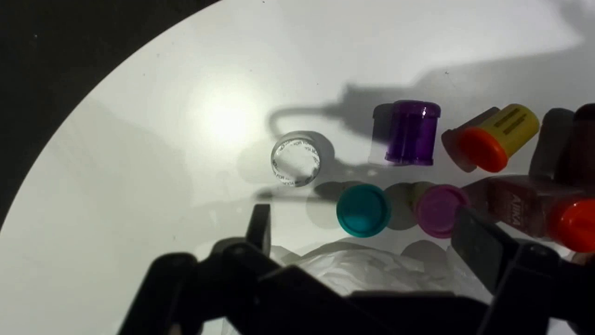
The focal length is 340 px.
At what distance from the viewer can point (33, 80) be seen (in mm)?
1047

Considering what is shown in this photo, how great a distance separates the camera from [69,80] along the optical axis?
1.05 meters

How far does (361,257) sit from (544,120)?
239 mm

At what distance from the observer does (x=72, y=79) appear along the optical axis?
3.430 feet

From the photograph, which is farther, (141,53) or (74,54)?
(74,54)

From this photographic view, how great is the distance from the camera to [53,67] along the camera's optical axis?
3.405 feet

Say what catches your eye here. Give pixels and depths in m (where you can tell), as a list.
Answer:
- teal tub (363, 210): 0.320 m
- white bottle (296, 161)

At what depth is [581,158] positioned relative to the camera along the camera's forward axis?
1.072ft

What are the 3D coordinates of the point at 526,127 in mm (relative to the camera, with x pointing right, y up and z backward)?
(210, 39, -316)

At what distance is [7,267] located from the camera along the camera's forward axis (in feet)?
1.28

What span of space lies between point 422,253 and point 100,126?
0.38 m

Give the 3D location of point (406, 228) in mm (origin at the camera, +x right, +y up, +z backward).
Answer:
(118, -64, -375)

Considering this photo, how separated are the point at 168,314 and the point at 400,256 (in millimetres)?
334

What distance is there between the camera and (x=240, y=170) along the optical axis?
0.37m

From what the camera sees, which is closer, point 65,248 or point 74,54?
point 65,248

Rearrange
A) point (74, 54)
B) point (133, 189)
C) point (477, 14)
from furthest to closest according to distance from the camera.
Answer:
point (74, 54) → point (133, 189) → point (477, 14)

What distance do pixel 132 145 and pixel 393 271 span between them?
318 millimetres

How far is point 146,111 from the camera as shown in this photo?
360mm
